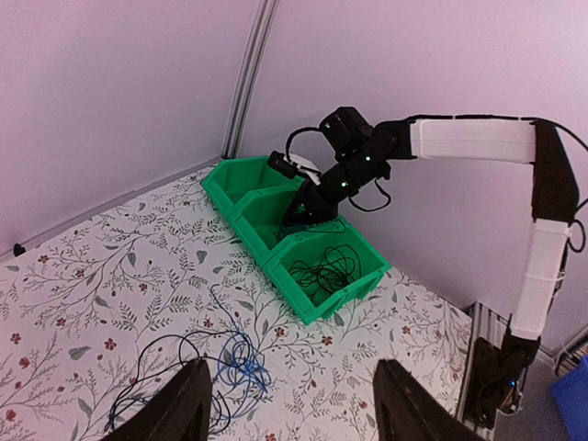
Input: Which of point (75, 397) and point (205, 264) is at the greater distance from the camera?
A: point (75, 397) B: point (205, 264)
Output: B
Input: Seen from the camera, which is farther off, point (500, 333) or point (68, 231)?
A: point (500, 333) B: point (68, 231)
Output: A
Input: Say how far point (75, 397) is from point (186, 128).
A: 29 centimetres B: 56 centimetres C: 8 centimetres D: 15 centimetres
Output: B
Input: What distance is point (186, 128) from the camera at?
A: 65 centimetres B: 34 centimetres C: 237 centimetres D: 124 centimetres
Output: A
